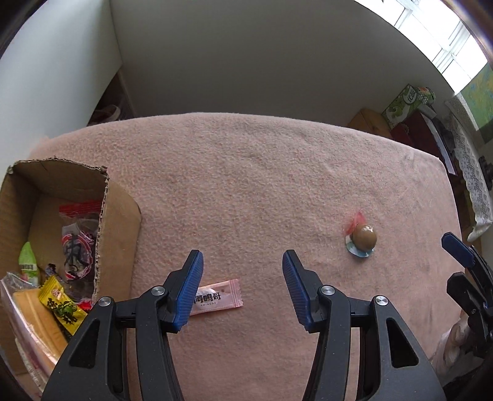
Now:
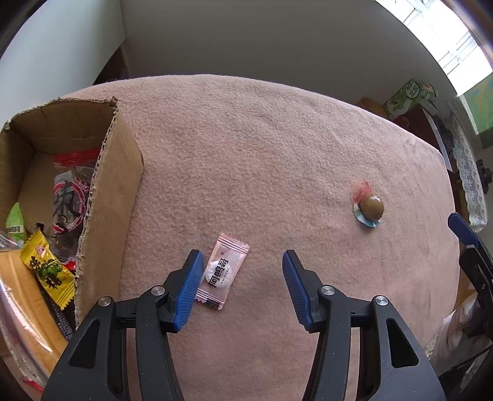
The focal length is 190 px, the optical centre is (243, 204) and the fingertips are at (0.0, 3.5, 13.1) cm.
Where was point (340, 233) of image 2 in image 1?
[330, 268]
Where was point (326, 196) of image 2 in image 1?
[316, 233]
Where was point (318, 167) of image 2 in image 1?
[308, 204]
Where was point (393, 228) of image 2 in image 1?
[389, 253]
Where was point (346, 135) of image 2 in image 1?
[338, 164]
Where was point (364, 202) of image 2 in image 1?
[356, 234]
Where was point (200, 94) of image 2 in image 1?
[190, 137]
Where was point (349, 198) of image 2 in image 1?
[340, 231]
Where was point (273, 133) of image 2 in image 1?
[263, 174]
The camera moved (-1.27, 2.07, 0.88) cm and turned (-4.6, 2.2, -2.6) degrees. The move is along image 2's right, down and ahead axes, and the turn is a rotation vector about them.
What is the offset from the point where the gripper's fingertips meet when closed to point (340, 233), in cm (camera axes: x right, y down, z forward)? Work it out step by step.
Match in image 1: (330, 268)
Lens distortion: noticeable, but triangulation still works here
Corrected for the turn = (330, 268) rotated by (4.6, -2.2, 2.6) degrees = (317, 254)
Shift in x = 317 - 340 = -23 px
Pixels from centre = 317 - 243 = 74 px
Depth = (focal length * move right - pixels from centre * move ahead) / shift = (190 * (-1.27) - 74 * 0.88) / (-23) = (-241.3 - 65.12) / (-23) = -306.42 / (-23) = 13.3 cm
Right of the camera ~ 7.6 cm
Down from the camera ~ 2.3 cm
From the fingertips = (right, down, depth) - fingertips = (7.6, 2.3, 13.3) - (0.0, 3.5, 13.1) = (7.6, -1.2, 0.2) cm
Would closing now pinch that exact spot? no
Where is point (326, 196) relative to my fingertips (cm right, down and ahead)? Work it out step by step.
Match in image 1: (316, 233)
Lens distortion: too large to triangulate
Depth ~ 14.2 cm
Right of the camera ~ 6.7 cm
Down from the camera ~ -0.6 cm
From the fingertips = (right, down, depth) - fingertips = (6.7, -0.6, 14.2) - (0.0, 3.5, 13.1) = (6.7, -4.1, 1.1) cm
Would closing now pinch that exact spot? no
